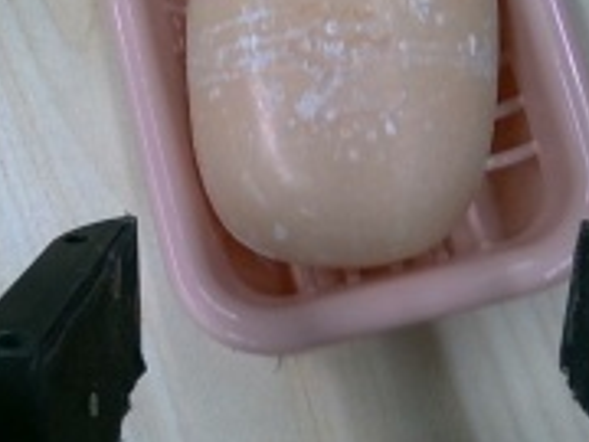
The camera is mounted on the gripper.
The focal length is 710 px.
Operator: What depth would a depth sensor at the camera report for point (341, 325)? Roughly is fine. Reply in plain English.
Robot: 13 cm from the camera.
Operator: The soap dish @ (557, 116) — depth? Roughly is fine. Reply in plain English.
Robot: Roughly 13 cm.
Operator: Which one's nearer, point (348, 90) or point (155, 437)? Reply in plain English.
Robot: Point (348, 90) is nearer the lens.
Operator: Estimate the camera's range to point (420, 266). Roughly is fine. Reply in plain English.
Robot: Looks like 13 cm.
